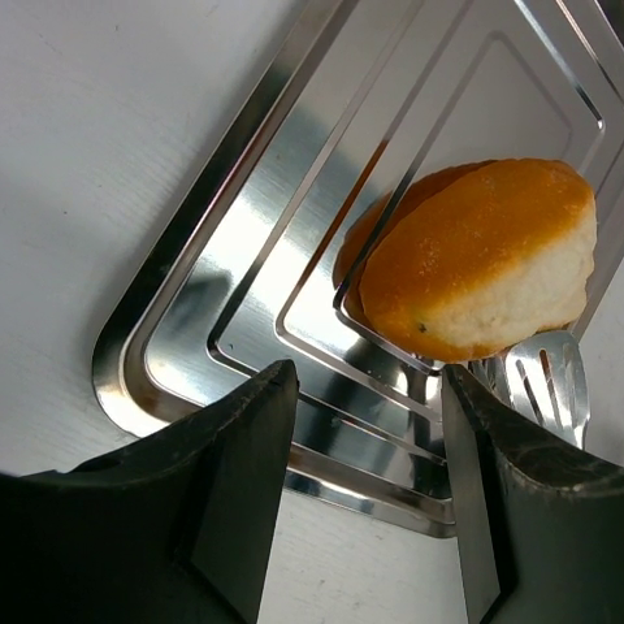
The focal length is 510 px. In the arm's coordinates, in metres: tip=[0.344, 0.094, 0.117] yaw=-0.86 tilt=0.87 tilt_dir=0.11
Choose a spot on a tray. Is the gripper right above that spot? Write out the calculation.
Tray: at (378, 94)
Going straight down, the gripper lands at: (246, 315)
Offset right in the image ≈ 0.070 m
Offset up in the image ≈ 0.103 m
Image right, in the arm's axes = (cos(yaw), sin(yaw)) = (cos(-0.86), sin(-0.86)) = (0.652, -0.758)
Image up, in the arm's axes = (-sin(yaw), cos(yaw)) = (0.758, 0.652)
Move = offset right × image right + offset up × image up = 0.070 × (0.652, -0.758) + 0.103 × (0.758, 0.652) = (0.124, 0.014) m
Target = tip + move = (0.344, 0.094) + (0.124, 0.014) = (0.468, 0.108) m
Length of the move = √(0.124² + 0.014²) = 0.125 m
Lined up (within 0.02 m)? 0.125 ≥ 0.02, so no
